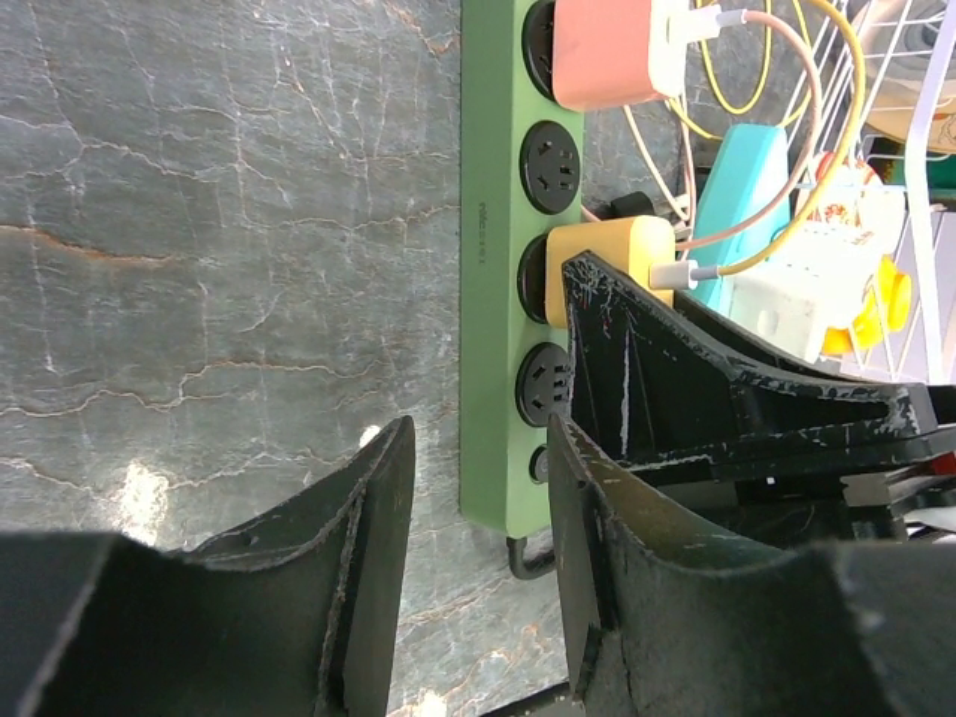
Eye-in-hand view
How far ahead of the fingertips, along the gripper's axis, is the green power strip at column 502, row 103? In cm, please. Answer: 13.6
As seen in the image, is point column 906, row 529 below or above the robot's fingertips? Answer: below
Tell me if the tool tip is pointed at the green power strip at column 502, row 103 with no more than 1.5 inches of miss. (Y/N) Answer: Y
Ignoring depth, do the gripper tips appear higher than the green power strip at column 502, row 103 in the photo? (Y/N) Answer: N
